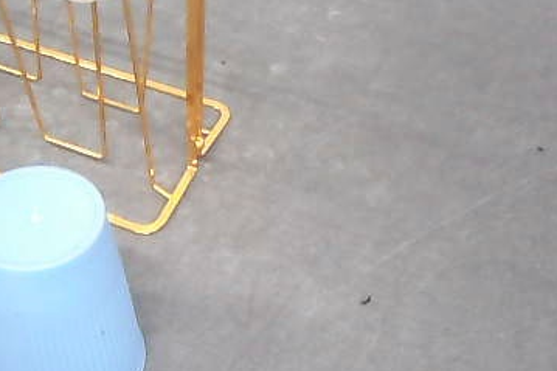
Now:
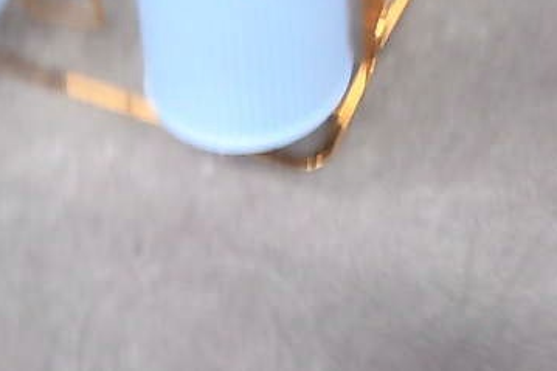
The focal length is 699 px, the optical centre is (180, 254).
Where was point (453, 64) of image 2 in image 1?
[250, 172]
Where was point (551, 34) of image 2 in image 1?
[314, 159]
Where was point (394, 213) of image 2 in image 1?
[204, 266]
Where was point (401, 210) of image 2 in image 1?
[208, 265]
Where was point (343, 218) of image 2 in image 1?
[168, 268]
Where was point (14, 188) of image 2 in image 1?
out of view
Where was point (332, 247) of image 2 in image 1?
[159, 287]
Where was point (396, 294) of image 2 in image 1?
[201, 319]
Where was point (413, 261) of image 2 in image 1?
[214, 298]
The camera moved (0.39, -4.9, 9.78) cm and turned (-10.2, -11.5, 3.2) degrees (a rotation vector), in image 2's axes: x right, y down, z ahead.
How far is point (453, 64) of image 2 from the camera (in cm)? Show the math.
In image 1: (250, 172)
Lens distortion: small
With the camera's turn undone = (250, 172) rotated by (10.2, 11.5, -3.2) degrees = (394, 27)
Shift in x = 394 − 453 = -59 px
Pixels from centre = 394 − 180 = 214 px
Depth = (focal length × move right − pixels from centre × move ahead) ÷ shift = (699 × 0.39 − 214 × 9.78) ÷ (-59) = (272.61 − 2092.92) ÷ (-59) = -1820.31 ÷ (-59) = 30.9 cm
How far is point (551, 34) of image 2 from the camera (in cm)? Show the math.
In image 1: (314, 159)
Lens distortion: small
With the camera's turn undone = (314, 159) rotated by (10.2, 11.5, -3.2) degrees = (467, 4)
Shift in x = 467 − 551 = -84 px
Pixels from centre = 467 − 180 = 287 px
Depth = (focal length × move right − pixels from centre × move ahead) ÷ shift = (699 × 0.39 − 287 × 9.78) ÷ (-84) = (272.61 − 2806.86) ÷ (-84) = -2534.25 ÷ (-84) = 30.2 cm
